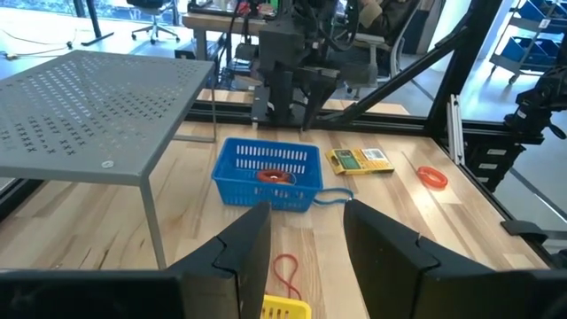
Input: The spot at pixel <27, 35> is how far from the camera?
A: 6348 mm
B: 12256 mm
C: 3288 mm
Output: C
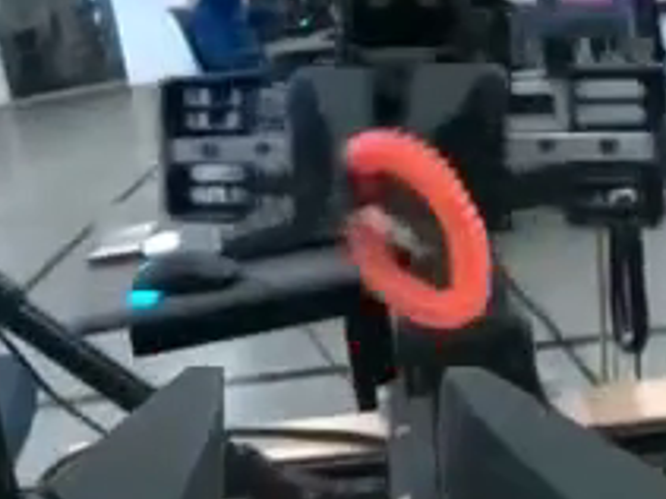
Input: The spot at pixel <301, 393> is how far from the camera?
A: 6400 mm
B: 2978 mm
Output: B
